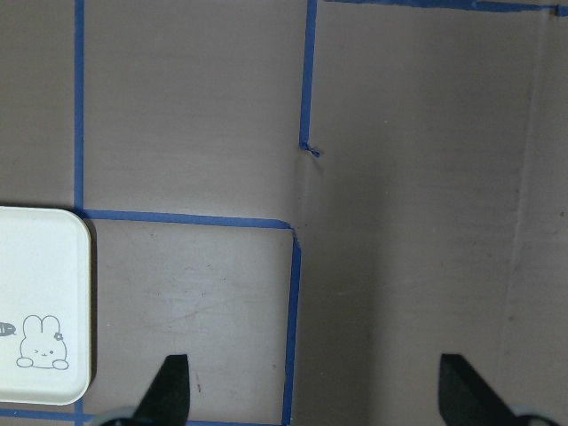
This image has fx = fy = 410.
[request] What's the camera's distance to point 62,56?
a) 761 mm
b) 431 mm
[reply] b
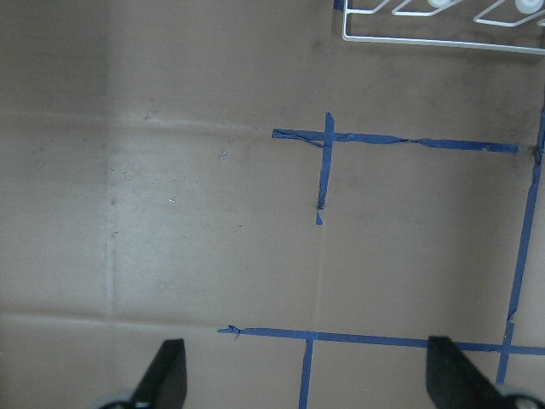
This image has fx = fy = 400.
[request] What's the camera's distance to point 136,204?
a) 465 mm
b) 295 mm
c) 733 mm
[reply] a
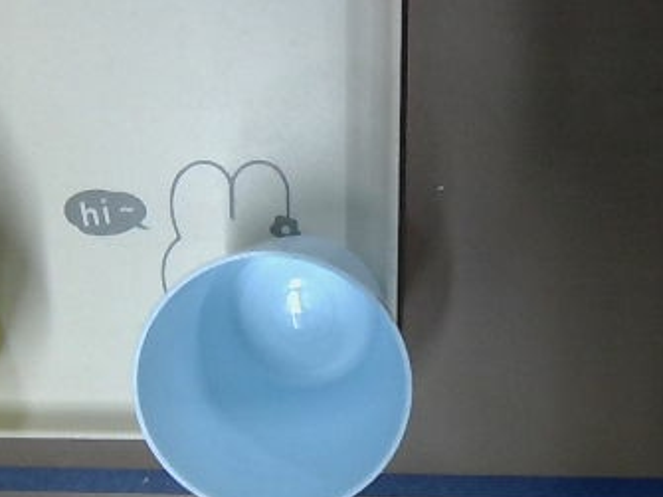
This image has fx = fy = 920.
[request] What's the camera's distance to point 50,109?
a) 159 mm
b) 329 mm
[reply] b
